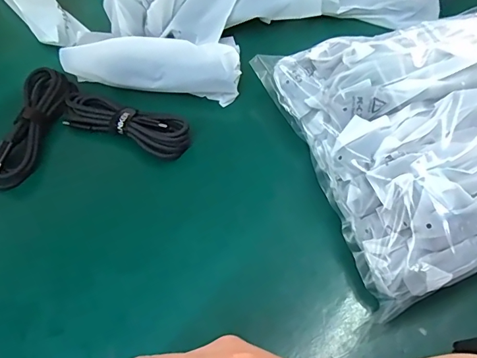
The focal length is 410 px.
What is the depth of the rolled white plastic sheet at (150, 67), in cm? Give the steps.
Edges: (65, 71), (241, 71)
Physical size ≈ 15.5 cm
Apparent size = 241 − 65 = 176 px
Distance = focal length × physical size / apparent size = 410 × 15.5 / 176 = 36.1 cm
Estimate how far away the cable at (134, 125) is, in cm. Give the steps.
Edges: (66, 110), (190, 143)
Physical size ≈ 10.7 cm
Apparent size = √((190 − 66)² + (143 − 110)²) = 128 px
Distance = focal length × physical size / apparent size = 410 × 10.7 / 128 = 34.3 cm
